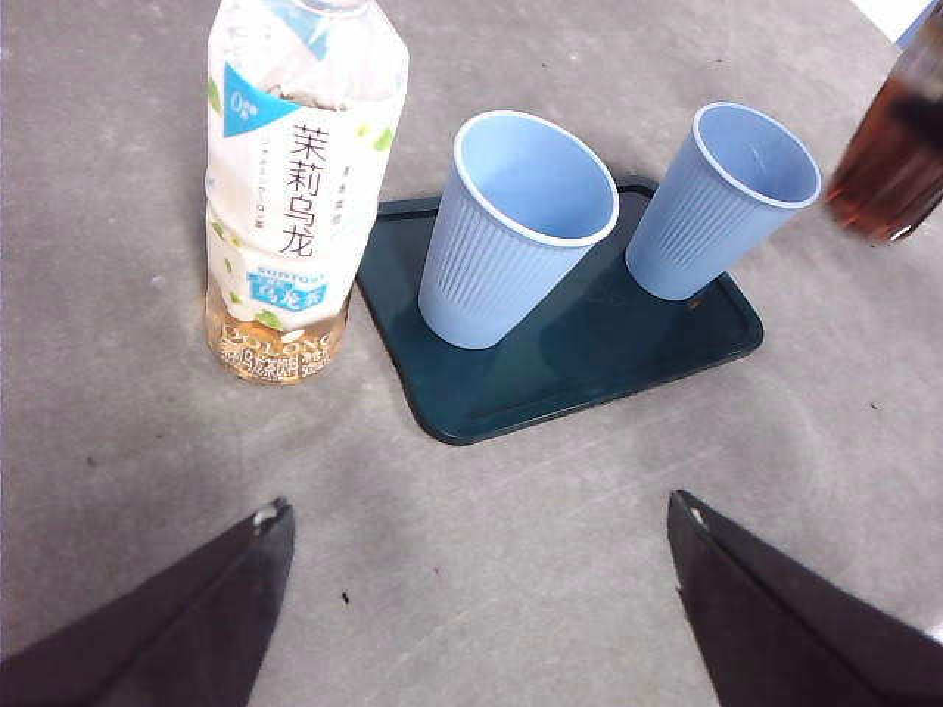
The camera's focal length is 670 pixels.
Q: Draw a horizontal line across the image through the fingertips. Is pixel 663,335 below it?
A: no
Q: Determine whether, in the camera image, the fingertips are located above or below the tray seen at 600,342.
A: below
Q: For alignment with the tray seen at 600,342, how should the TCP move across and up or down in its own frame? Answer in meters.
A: right: 0.071 meters, then down: 0.066 meters
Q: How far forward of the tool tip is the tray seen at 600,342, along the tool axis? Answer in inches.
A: 11.1 inches
